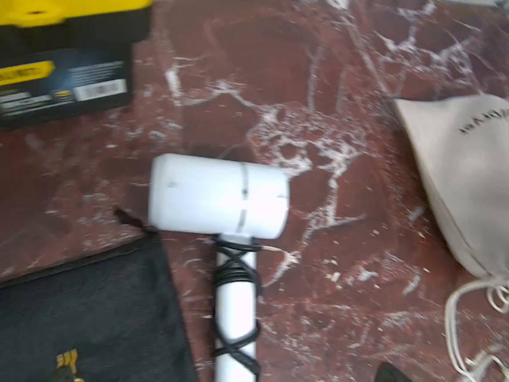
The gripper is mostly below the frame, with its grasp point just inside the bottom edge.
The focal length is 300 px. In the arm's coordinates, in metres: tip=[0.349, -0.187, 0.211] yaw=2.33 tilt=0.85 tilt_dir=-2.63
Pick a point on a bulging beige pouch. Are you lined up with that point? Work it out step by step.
Bulging beige pouch: at (482, 184)
Spot straight below the gripper: (166, 341)
Error right in the picture ≈ 0.330 m
Error up in the picture ≈ 0.147 m
Picture right, in the arm's axes = (cos(yaw), sin(yaw)) = (cos(2.33), sin(2.33)) = (-0.688, 0.725)
Picture up, in the arm's axes = (-sin(yaw), cos(yaw)) = (-0.725, -0.688)
Move = error right × picture right + error up × picture up = 0.330 × (-0.688, 0.725) + 0.147 × (-0.725, -0.688) = (-0.334, 0.138) m
New position = tip + move = (0.349, -0.187) + (-0.334, 0.138) = (0.015, -0.049) m
Distance to move = √((-0.334)² + 0.138²) = 0.361 m
Lined up (within 0.02 m)? 0.361 ≥ 0.02, so no
